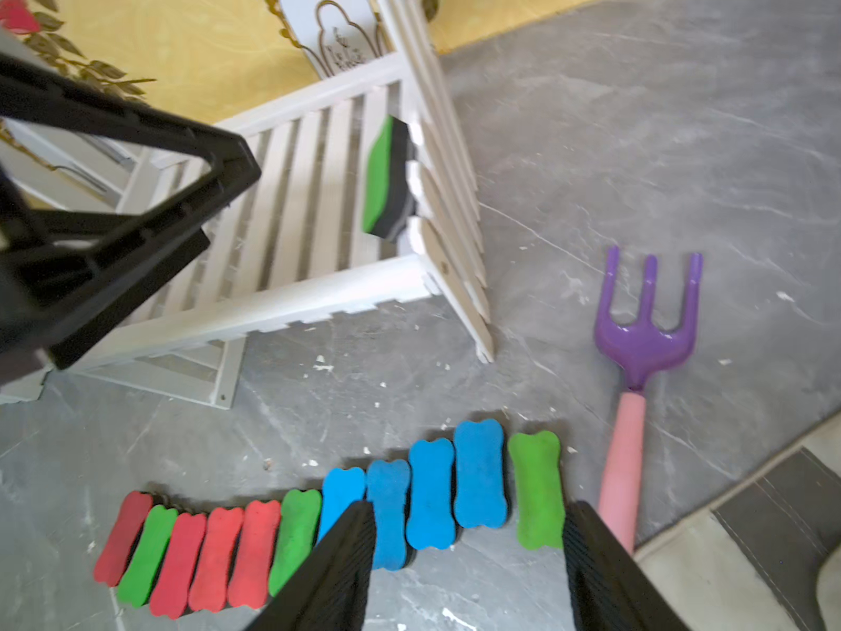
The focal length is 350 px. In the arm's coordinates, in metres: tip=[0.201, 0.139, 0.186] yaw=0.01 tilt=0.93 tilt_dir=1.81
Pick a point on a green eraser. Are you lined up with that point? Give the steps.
Green eraser: pixel (533, 450)
Going straight down, the gripper lands at: (535, 504)
Offset right in the image ~ 0.001 m
Offset up in the image ~ 0.033 m
Image right, in the arm's axes = (cos(yaw), sin(yaw)) = (cos(0.01), sin(0.01)) = (1.000, 0.010)
Image up, in the arm's axes = (-sin(yaw), cos(yaw)) = (-0.010, 1.000)
Move = offset right * image right + offset up * image up = 0.001 * (1.000, 0.010) + 0.033 * (-0.010, 1.000) = (0.001, 0.033) m
Goal = tip + move = (0.201, 0.139) + (0.001, 0.033) = (0.202, 0.172) m
Length of the move = sqrt(0.001**2 + 0.033**2) = 0.033 m
Lined up (within 0.02 m)? 0.033 >= 0.02, so no
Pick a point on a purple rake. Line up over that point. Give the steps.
Purple rake: pixel (646, 349)
Going straight down, the gripper lands at: (535, 504)
Offset right in the image ~ 0.091 m
Offset up in the image ~ 0.101 m
Image right, in the arm's axes = (cos(yaw), sin(yaw)) = (cos(0.01), sin(0.01)) = (1.000, 0.010)
Image up, in the arm's axes = (-sin(yaw), cos(yaw)) = (-0.010, 1.000)
Move = offset right * image right + offset up * image up = 0.091 * (1.000, 0.010) + 0.101 * (-0.010, 1.000) = (0.090, 0.102) m
Goal = tip + move = (0.201, 0.139) + (0.090, 0.102) = (0.291, 0.241) m
Length of the move = sqrt(0.090**2 + 0.102**2) = 0.136 m
Lined up to begin with (within 0.02 m)? 0.136 >= 0.02, so no
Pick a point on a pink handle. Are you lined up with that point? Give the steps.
Pink handle: pixel (621, 476)
Going straight down, the gripper lands at: (535, 504)
Offset right in the image ~ 0.058 m
Offset up in the image ~ 0.016 m
Image right, in the arm's axes = (cos(yaw), sin(yaw)) = (cos(0.01), sin(0.01)) = (1.000, 0.010)
Image up, in the arm's axes = (-sin(yaw), cos(yaw)) = (-0.010, 1.000)
Move = offset right * image right + offset up * image up = 0.058 * (1.000, 0.010) + 0.016 * (-0.010, 1.000) = (0.058, 0.017) m
Goal = tip + move = (0.201, 0.139) + (0.058, 0.017) = (0.259, 0.156) m
Length of the move = sqrt(0.058**2 + 0.017**2) = 0.060 m
Lined up (within 0.02 m)? 0.060 >= 0.02, so no
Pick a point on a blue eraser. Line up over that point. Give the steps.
Blue eraser: pixel (481, 505)
Going straight down, the gripper lands at: (535, 504)
Offset right in the image ~ -0.039 m
Offset up in the image ~ -0.001 m
Image right, in the arm's axes = (cos(yaw), sin(yaw)) = (cos(0.01), sin(0.01)) = (1.000, 0.010)
Image up, in the arm's axes = (-sin(yaw), cos(yaw)) = (-0.010, 1.000)
Move = offset right * image right + offset up * image up = -0.039 * (1.000, 0.010) + (-0.001) * (-0.010, 1.000) = (-0.039, -0.001) m
Goal = tip + move = (0.201, 0.139) + (-0.039, -0.001) = (0.162, 0.138) m
Length of the move = sqrt((-0.039)**2 + (-0.001)**2) = 0.039 m
Lined up to begin with (within 0.02 m)? 0.039 >= 0.02, so no
